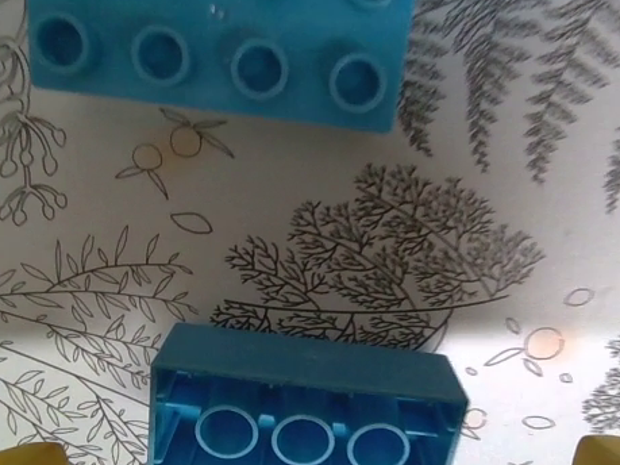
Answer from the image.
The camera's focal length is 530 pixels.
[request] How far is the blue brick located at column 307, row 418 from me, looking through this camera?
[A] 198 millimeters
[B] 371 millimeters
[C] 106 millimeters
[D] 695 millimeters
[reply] C
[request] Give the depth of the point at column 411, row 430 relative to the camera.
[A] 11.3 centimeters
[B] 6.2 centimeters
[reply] A
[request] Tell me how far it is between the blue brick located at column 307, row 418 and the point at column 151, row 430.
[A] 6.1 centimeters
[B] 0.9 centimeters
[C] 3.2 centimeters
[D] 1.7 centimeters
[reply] C
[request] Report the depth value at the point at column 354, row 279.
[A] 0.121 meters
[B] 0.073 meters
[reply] A
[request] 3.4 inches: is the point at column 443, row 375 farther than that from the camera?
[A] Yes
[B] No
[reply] A
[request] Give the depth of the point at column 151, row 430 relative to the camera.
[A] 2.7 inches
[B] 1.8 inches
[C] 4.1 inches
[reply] C
